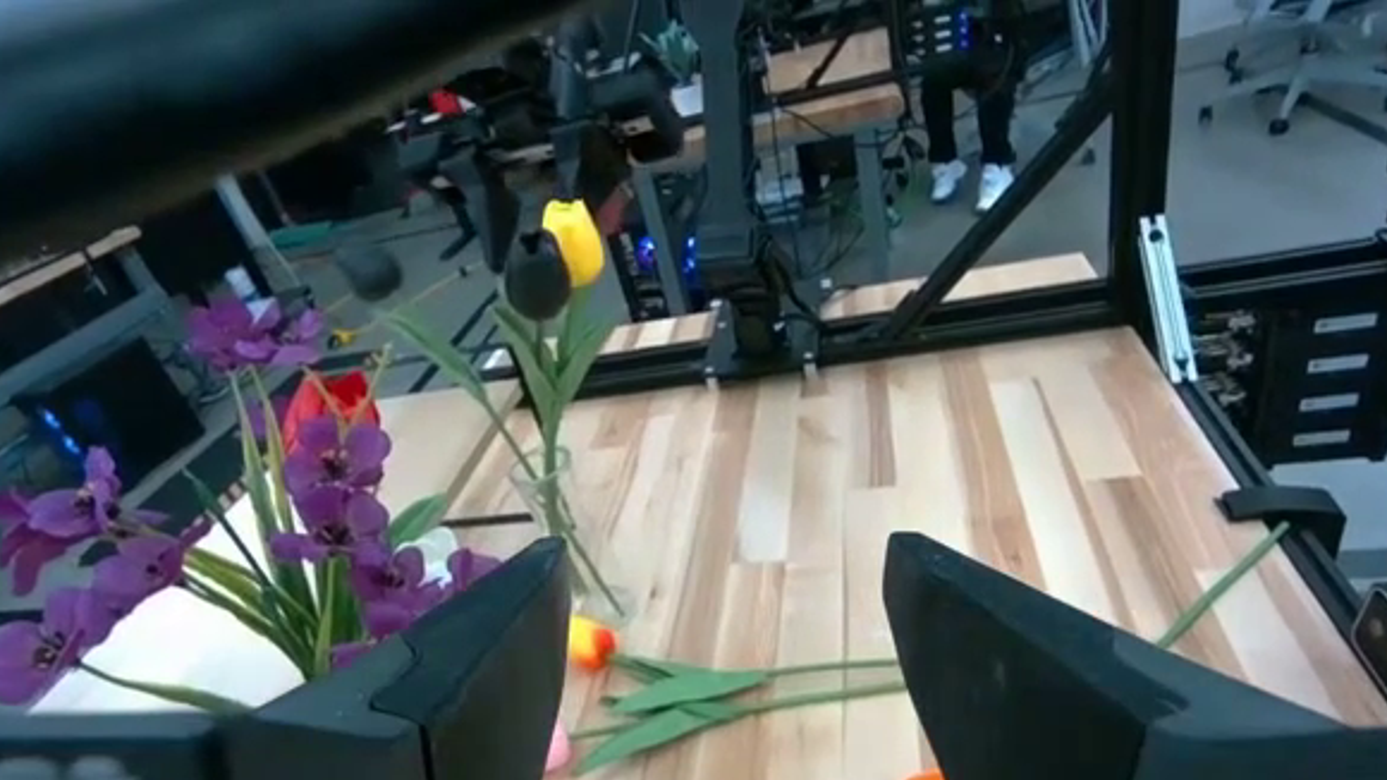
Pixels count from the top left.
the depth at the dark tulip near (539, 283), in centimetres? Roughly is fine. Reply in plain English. From the viewpoint of this photo, the dark tulip near (539, 283) is 37 cm away.
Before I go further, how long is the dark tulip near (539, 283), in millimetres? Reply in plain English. Measured end to end, the dark tulip near (539, 283) is approximately 45 mm.
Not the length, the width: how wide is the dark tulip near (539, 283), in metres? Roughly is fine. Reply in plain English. For the dark tulip near (539, 283), the width is 0.03 m.
